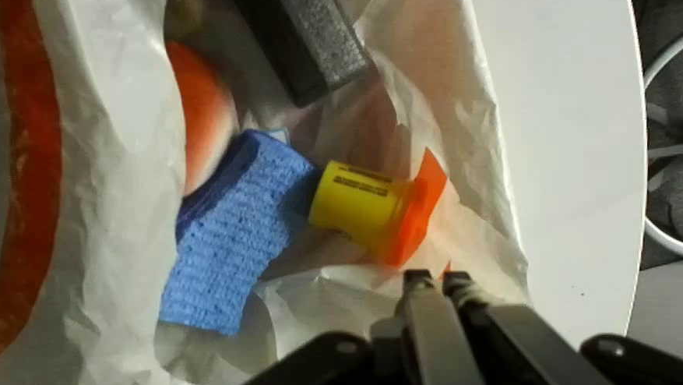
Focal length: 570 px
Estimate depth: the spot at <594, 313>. About 14.2 inches.
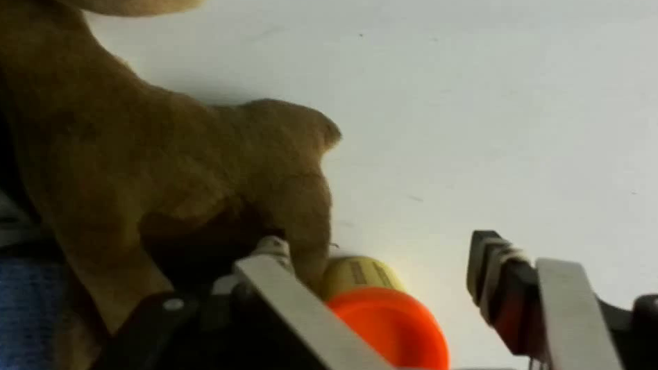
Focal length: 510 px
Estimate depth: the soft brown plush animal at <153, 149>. About 6.3 inches.
